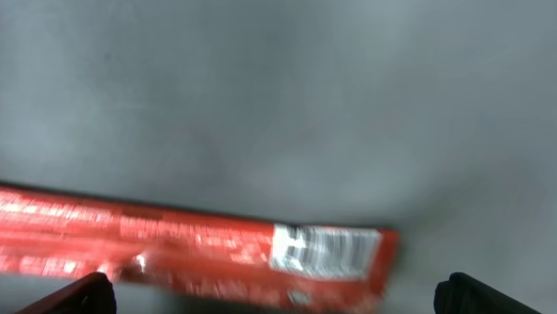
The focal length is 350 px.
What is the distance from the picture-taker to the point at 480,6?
0.255ft

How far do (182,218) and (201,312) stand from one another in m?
0.039

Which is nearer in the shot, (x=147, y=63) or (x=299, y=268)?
(x=147, y=63)

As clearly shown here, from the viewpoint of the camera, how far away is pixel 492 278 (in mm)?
118

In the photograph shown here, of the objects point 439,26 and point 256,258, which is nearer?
point 439,26

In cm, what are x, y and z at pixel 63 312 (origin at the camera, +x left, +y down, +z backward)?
(4.6, 3.4, -7.3)

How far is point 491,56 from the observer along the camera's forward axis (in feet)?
0.272

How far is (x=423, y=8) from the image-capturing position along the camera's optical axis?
0.078 meters

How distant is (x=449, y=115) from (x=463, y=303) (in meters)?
0.048

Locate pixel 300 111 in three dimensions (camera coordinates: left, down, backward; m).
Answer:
(-0.006, -0.011, -0.089)

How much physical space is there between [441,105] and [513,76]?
1.8cm

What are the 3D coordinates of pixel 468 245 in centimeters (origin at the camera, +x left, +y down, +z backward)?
(-6.2, 2.9, -11.1)

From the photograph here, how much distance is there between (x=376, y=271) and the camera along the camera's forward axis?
0.108 metres

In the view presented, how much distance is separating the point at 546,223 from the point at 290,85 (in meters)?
0.094

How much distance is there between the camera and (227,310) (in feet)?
0.380

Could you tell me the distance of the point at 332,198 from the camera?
10.2 centimetres

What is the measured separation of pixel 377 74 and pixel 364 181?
0.101 ft

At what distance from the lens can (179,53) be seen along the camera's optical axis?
8.2cm

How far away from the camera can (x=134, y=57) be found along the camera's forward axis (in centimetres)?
8.2

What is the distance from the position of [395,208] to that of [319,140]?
0.110ft
